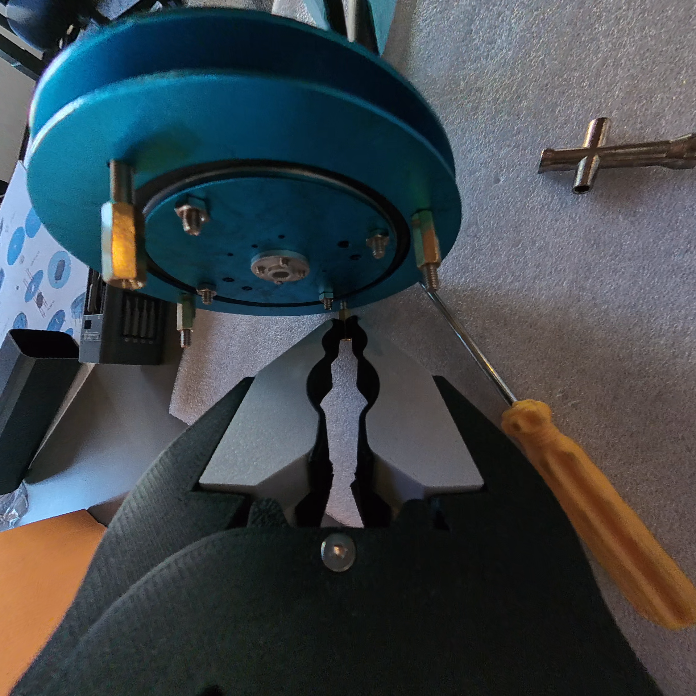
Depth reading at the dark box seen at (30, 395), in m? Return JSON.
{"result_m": 0.258}
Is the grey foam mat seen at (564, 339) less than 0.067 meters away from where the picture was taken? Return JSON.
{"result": false}
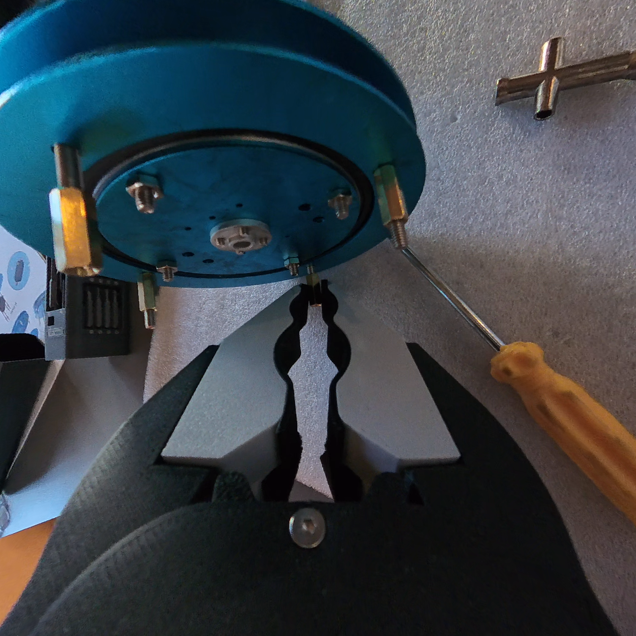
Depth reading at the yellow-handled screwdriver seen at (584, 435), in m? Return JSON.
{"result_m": 0.093}
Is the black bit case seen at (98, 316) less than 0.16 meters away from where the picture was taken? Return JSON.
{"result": false}
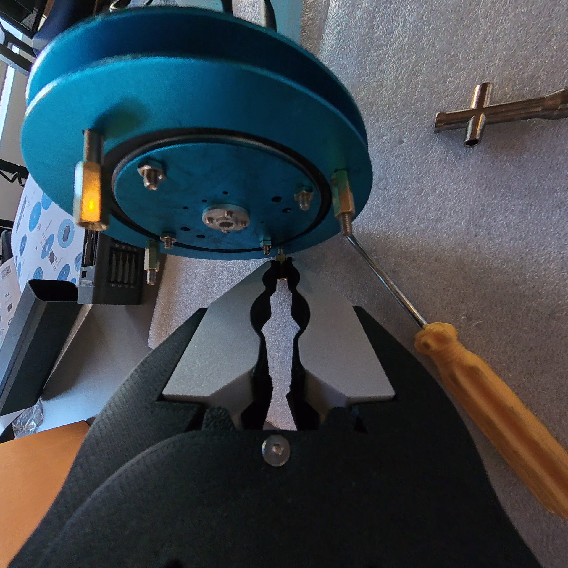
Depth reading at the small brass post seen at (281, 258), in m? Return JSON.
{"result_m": 0.133}
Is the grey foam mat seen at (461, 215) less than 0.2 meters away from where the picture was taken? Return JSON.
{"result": true}
